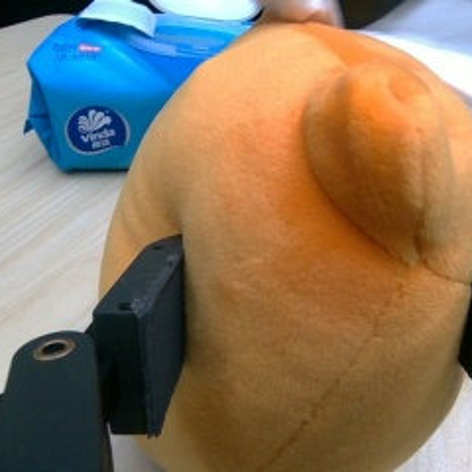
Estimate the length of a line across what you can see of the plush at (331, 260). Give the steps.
Real span ≈ 7.6 cm
Opposite edges: (110, 225), (471, 283)
Span in the image = √((471 - 110)² + (283 - 225)²) = 366 px
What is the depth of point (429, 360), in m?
0.074
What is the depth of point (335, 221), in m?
0.072
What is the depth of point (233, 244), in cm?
7.4
